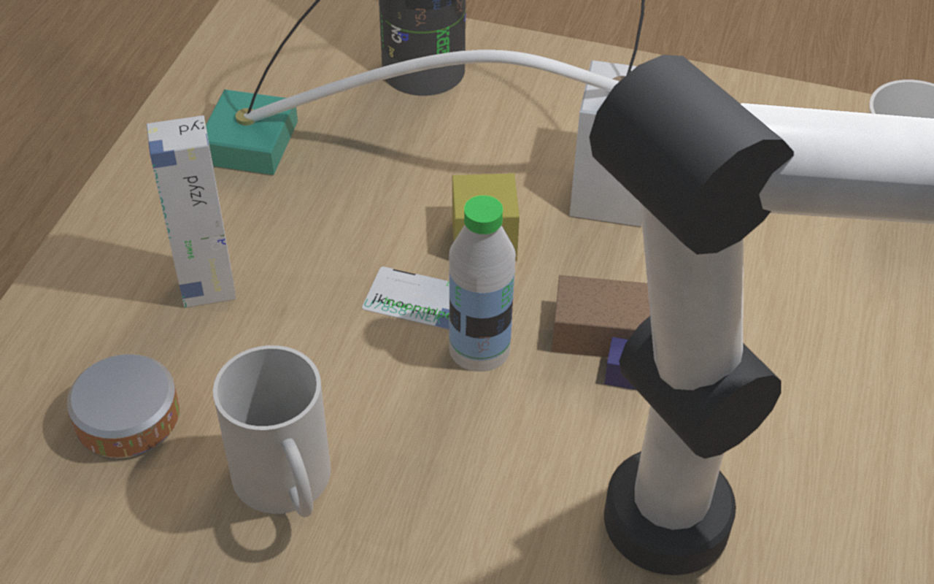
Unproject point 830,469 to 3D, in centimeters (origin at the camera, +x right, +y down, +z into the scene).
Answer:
(29.0, 14.2, 104.3)

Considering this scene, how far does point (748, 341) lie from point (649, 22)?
1587 millimetres

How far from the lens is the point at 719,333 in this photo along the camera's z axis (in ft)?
2.583

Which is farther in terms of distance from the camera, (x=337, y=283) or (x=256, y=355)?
(x=337, y=283)

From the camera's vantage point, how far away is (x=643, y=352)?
863mm

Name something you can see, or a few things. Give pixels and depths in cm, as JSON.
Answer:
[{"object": "can", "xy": [123, 405], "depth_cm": 103.5}]

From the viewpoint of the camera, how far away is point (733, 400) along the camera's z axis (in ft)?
2.726

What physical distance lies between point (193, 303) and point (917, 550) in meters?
0.633

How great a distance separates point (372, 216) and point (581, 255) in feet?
0.659

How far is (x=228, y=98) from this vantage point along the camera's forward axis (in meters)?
1.296

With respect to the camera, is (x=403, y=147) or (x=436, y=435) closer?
(x=436, y=435)

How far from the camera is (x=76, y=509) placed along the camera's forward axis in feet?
3.315

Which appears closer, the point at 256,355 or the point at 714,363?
the point at 714,363

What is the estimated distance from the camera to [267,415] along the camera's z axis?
103.8cm

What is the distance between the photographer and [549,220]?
123.0 centimetres

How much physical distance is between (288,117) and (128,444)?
1.309ft

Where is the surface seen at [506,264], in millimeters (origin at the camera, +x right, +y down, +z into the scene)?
(31, -21, 1024)

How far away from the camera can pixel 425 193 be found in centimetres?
125.3
